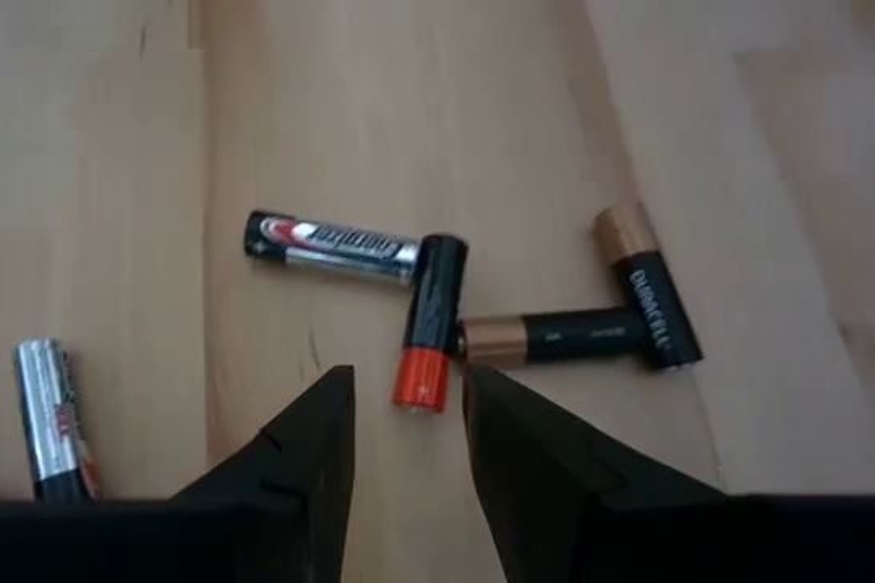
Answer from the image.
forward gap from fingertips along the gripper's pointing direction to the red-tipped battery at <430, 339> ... 0.03 metres.
